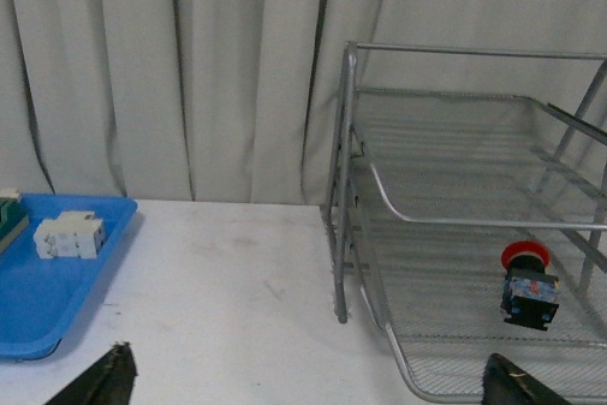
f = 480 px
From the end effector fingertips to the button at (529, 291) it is 344 mm.
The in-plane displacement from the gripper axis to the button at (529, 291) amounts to 207 mm to the right and 148 mm down.
